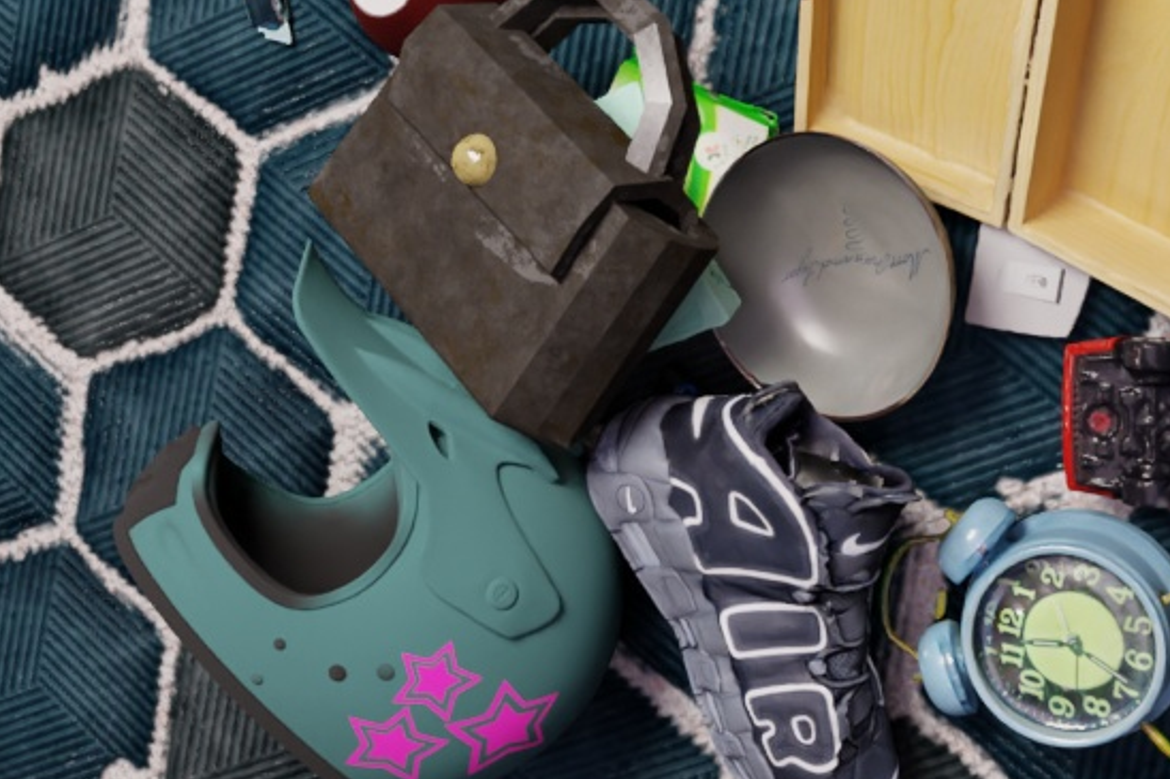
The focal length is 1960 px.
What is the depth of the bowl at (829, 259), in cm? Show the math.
Edges: (833, 135), (833, 420)
Real size ≈ 14.6 cm
Size in pixels = 420 - 135 = 285 px
Depth = focal length × real size / size in pixels = 1960 × 14.6 / 285 = 100.4 cm
